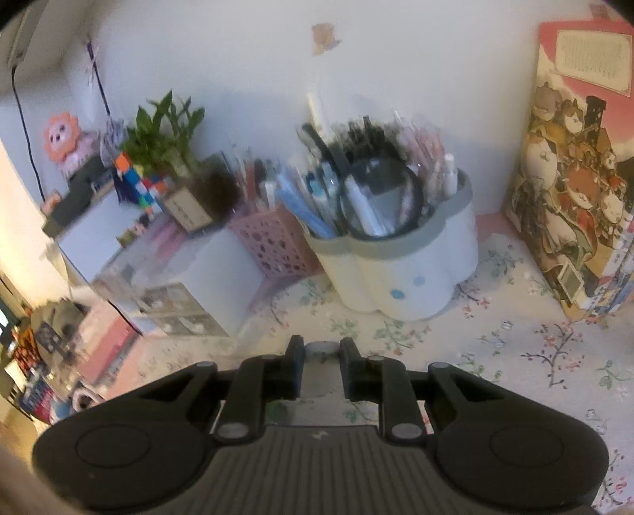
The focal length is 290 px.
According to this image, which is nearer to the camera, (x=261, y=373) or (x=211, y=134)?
(x=261, y=373)

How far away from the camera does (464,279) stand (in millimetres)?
242

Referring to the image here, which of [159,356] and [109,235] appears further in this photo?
[159,356]

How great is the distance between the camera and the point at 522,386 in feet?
0.52

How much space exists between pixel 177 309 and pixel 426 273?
0.27 m

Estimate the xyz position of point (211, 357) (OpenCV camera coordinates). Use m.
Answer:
(-0.124, 0.094, 0.314)

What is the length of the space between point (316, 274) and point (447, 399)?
279 millimetres

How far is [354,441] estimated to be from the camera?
0.179 ft

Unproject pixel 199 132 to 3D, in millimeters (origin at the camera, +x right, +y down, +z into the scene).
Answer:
(-152, -180, 320)

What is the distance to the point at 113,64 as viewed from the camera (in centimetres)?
24.7

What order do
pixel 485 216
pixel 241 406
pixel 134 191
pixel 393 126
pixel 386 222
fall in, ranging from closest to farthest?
pixel 241 406 → pixel 393 126 → pixel 386 222 → pixel 485 216 → pixel 134 191

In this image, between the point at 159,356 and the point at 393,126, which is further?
the point at 159,356

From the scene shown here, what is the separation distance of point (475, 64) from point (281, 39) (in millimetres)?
191

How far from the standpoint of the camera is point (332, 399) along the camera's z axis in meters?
0.22

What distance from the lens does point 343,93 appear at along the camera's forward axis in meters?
0.25

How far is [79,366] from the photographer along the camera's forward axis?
0.46 m

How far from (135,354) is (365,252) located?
410 millimetres

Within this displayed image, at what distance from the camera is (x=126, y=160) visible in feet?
0.99

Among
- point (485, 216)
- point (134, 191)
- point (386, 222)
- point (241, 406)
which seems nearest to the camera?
point (241, 406)

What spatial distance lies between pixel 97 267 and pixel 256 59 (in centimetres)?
30.4

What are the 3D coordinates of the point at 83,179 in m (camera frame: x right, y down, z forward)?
(-0.317, -0.129, 0.286)

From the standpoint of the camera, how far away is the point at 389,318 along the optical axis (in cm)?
25.7

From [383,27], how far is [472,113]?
0.12 meters
